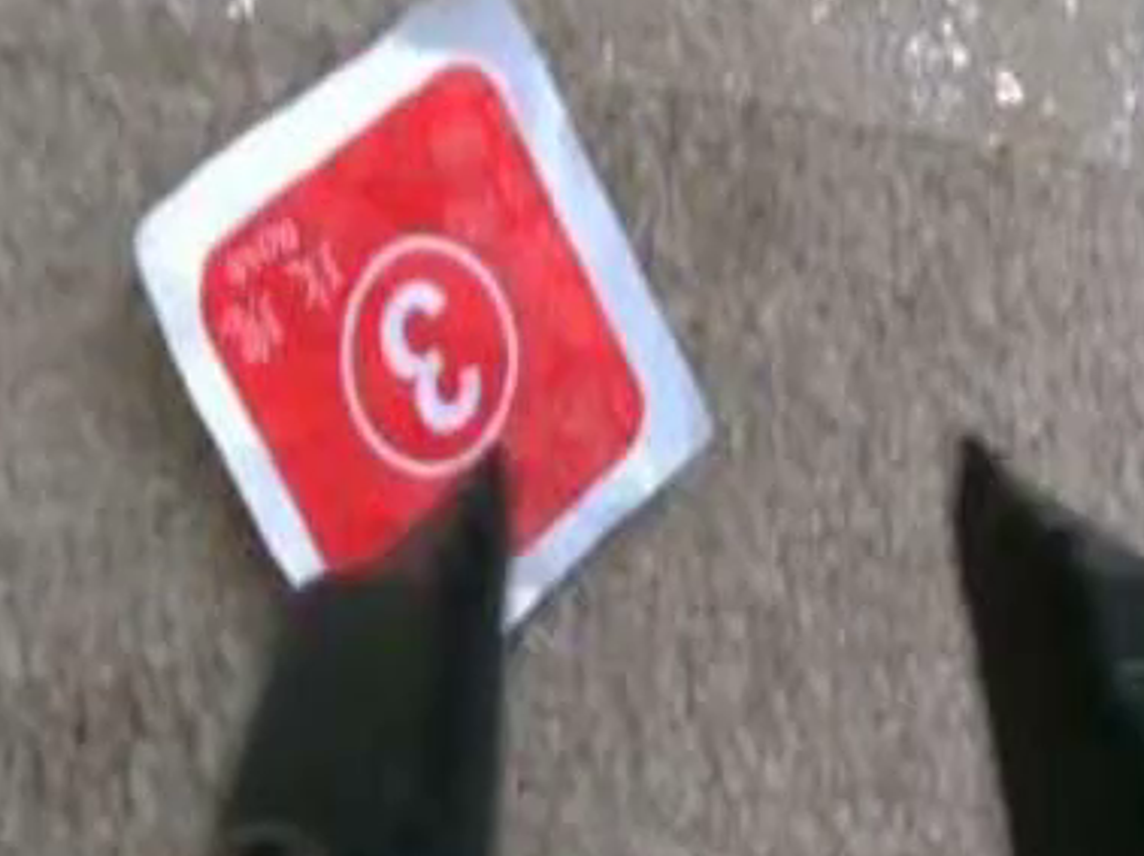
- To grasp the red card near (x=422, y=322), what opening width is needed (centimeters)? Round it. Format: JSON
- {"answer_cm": 6}
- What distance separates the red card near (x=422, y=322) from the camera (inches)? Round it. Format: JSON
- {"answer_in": 7}
